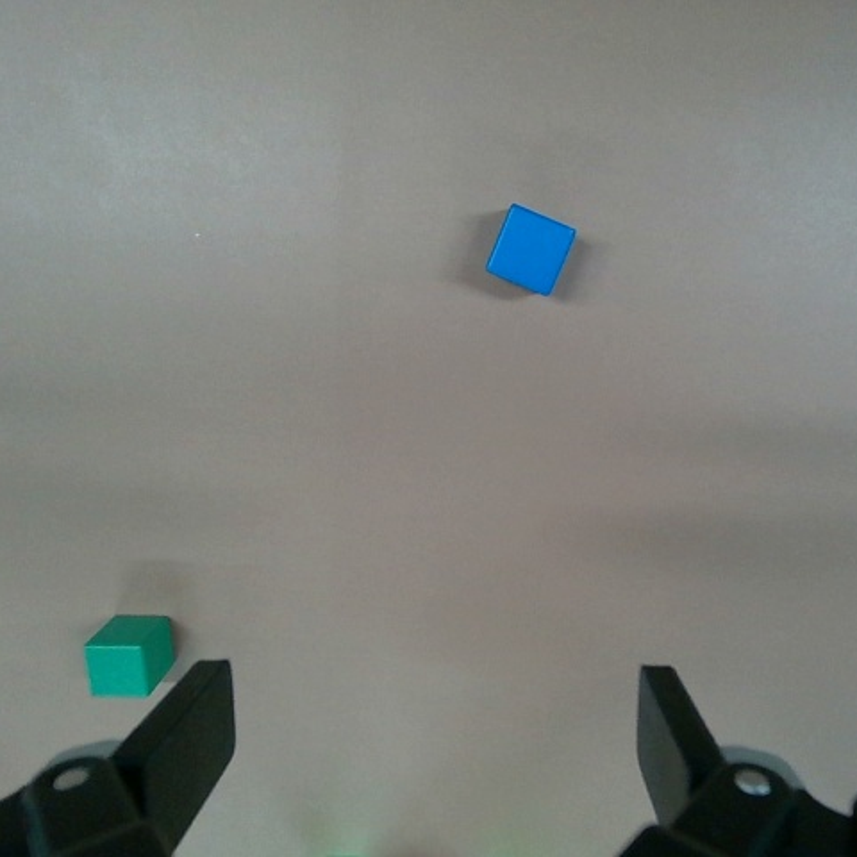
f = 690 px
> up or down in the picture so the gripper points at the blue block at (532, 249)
Up.
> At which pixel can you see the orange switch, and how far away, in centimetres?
The camera can't see the orange switch from here.
